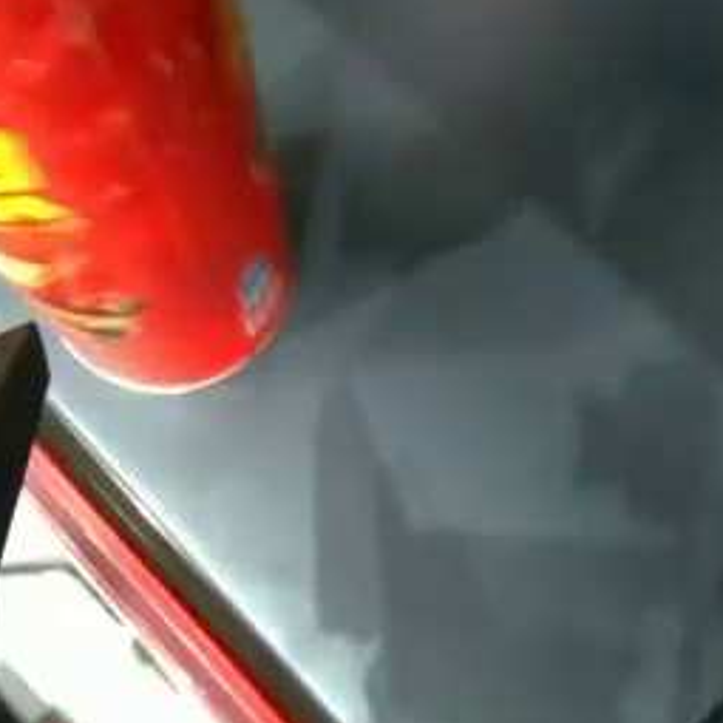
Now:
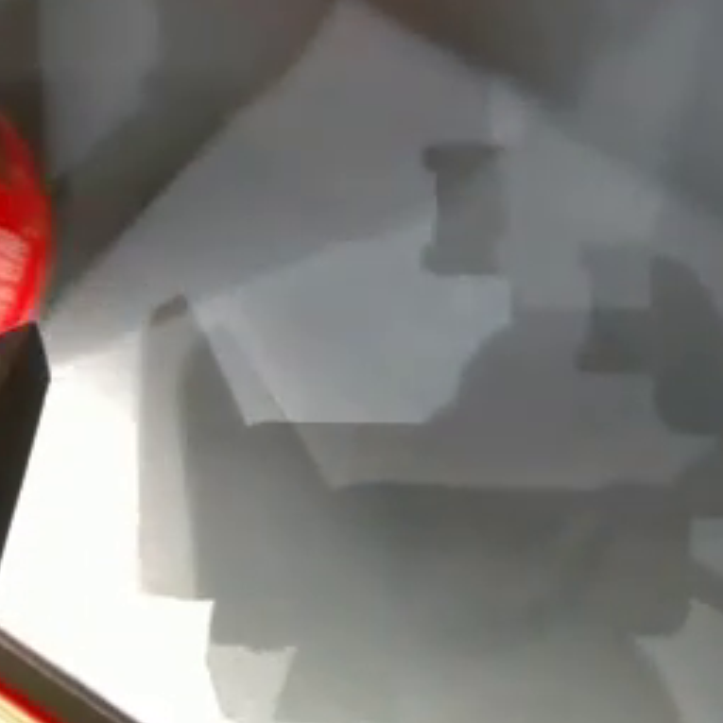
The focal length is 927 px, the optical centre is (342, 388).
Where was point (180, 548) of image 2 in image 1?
[210, 425]
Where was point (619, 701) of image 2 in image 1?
[492, 603]
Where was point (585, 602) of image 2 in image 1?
[484, 529]
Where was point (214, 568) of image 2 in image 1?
[230, 443]
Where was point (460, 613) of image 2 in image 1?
[393, 515]
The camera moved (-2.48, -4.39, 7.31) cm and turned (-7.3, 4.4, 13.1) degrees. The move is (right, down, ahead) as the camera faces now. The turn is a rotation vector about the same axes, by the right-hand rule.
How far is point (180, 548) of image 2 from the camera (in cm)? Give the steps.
Same point in image 1: (210, 425)
Lens distortion: small
Corrected for the turn = (210, 425) rotated by (7.3, -4.4, -13.1) degrees = (135, 345)
Parallax in y = 345 − 548 = -203 px
Pixels from centre = 345 − 388 = -43 px
Depth = (focal length × move down − pixels from centre × move ahead) ÷ parallax = (927 × (-4.39) − (-43) × 7.31) ÷ (-203) = (-4069.53 − (-314.33)) ÷ (-203) = -3755.2 ÷ (-203) = 18.5 cm
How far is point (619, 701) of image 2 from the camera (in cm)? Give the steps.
Same point in image 1: (492, 603)
Lens distortion: small
Corrected for the turn = (492, 603) rotated by (7.3, -4.4, -13.1) degrees = (448, 451)
Parallax in y = 451 − 701 = -250 px
Pixels from centre = 451 − 388 = 63 px
Depth = (focal length × move down − pixels from centre × move ahead) ÷ parallax = (927 × (-4.39) − 63 × 7.31) ÷ (-250) = (-4069.53 − 460.53) ÷ (-250) = -4530.06 ÷ (-250) = 18.1 cm
